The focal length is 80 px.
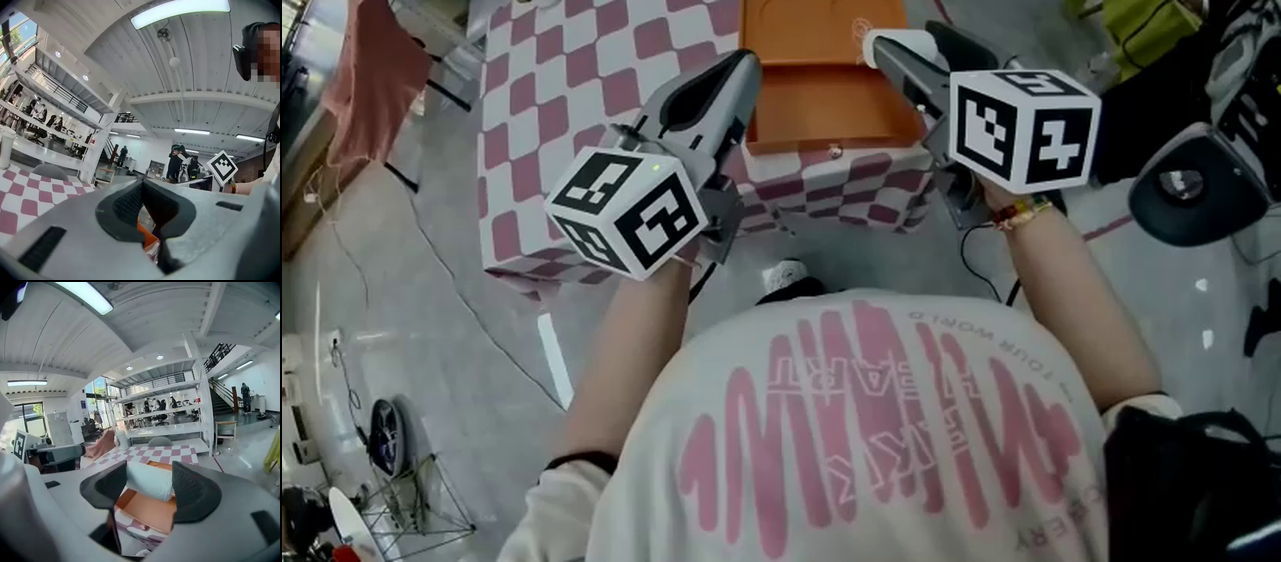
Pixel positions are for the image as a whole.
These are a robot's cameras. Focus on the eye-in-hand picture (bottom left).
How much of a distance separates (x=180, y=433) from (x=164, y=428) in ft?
1.517

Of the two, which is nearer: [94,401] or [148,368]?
[148,368]

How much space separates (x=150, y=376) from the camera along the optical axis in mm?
1806

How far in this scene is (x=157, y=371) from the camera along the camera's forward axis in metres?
1.561

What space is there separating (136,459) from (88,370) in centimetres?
333.1

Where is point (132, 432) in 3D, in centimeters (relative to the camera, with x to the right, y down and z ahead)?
(-18.5, 26.5, 204.9)

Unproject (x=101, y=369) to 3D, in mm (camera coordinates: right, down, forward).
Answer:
(-1317, -1720, 2398)

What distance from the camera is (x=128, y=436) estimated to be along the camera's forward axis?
1.869m

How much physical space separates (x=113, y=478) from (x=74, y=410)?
5.154 m

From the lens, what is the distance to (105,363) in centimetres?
226.4

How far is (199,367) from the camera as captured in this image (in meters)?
1.301

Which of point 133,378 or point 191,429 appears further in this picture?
point 133,378

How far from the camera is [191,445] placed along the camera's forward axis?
56.1cm

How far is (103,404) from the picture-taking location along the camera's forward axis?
6.298 metres

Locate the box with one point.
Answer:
[148, 511]

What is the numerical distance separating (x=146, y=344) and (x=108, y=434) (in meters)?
2.446

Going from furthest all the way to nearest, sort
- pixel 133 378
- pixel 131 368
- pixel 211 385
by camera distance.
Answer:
1. pixel 131 368
2. pixel 211 385
3. pixel 133 378

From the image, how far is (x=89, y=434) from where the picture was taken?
4.434 m
